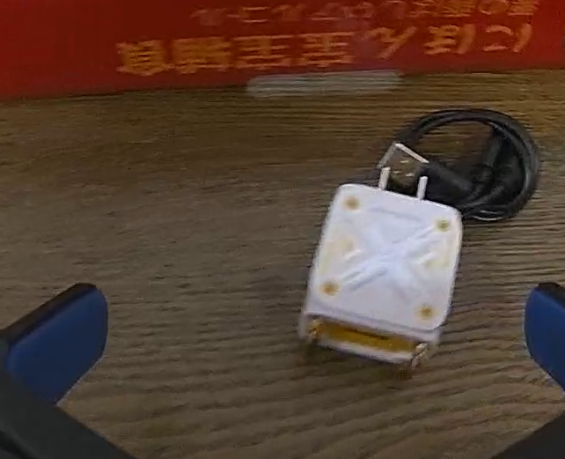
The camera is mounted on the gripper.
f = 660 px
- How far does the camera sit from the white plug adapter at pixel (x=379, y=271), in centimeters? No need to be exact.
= 18
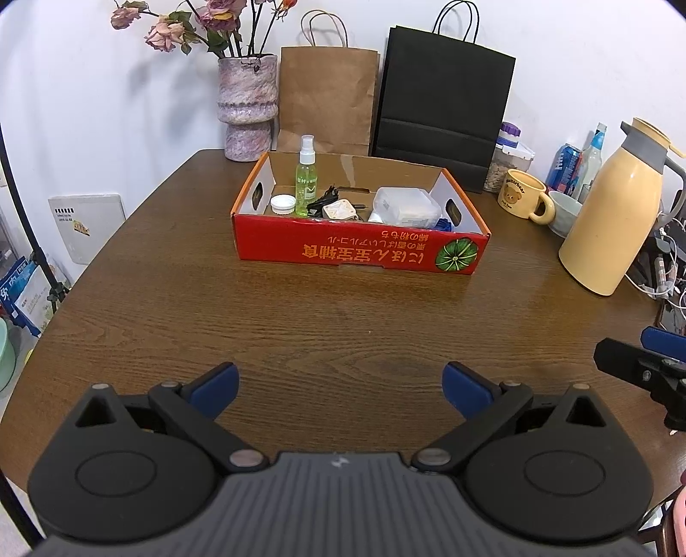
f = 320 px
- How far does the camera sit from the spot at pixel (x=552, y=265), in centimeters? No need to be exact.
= 48
